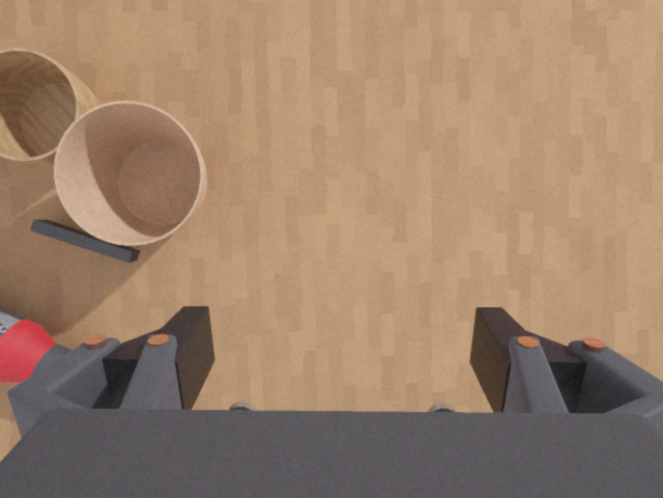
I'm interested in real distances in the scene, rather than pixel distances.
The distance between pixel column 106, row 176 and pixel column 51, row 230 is 2.1in.
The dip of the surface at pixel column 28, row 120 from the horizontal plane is 0 deg.
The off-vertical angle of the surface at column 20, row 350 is 51 deg.
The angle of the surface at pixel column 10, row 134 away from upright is 7 deg.
